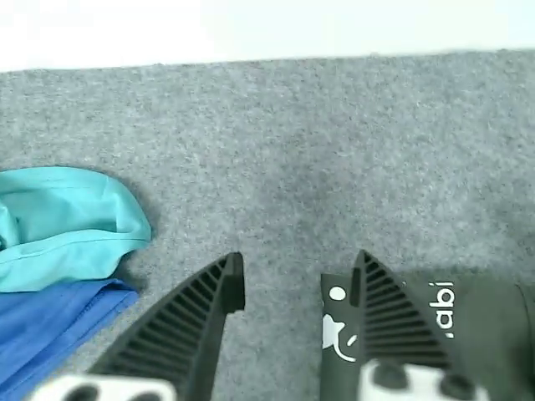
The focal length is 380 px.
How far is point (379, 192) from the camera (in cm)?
33.2
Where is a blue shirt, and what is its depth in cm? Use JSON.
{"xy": [51, 325], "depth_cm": 25.2}
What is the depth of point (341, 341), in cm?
26.7
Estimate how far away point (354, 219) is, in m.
0.322
